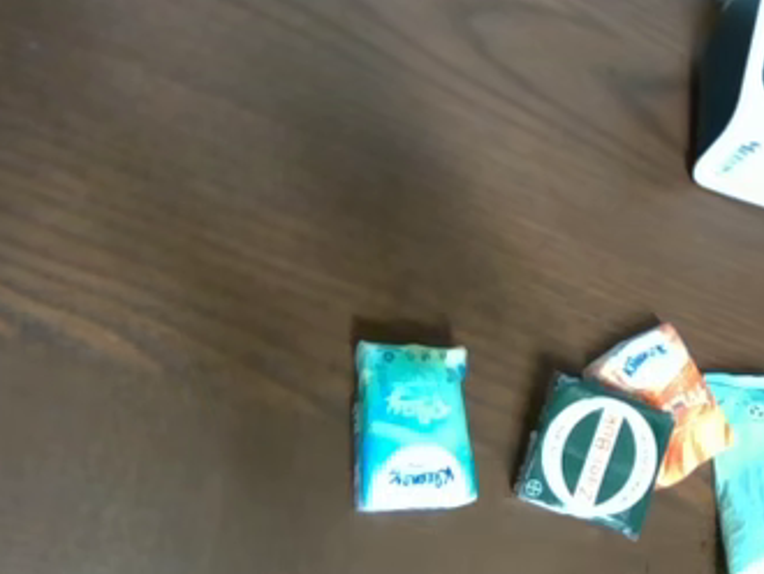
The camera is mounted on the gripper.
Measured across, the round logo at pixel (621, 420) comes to 5 centimetres.
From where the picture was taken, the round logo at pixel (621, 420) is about 36 centimetres away.
